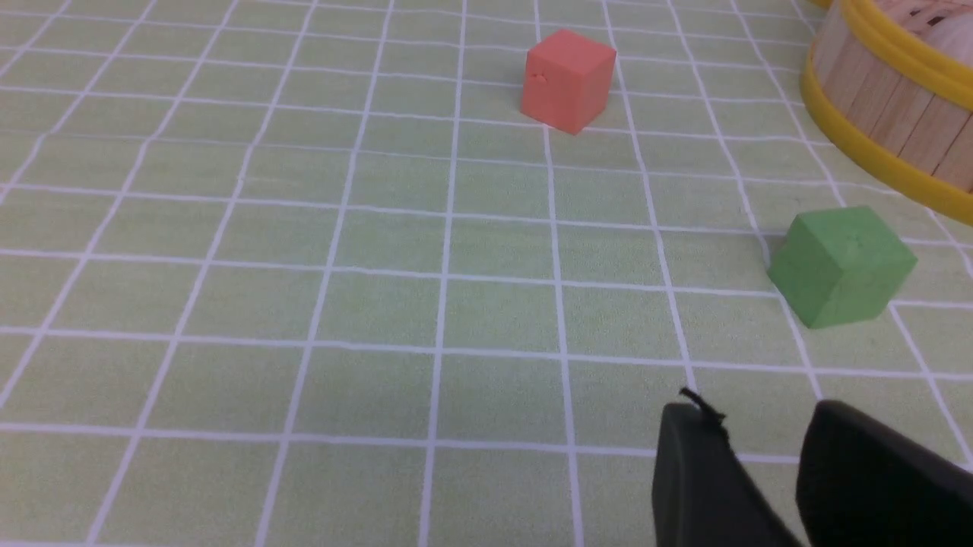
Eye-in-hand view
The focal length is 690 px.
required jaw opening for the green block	5 cm
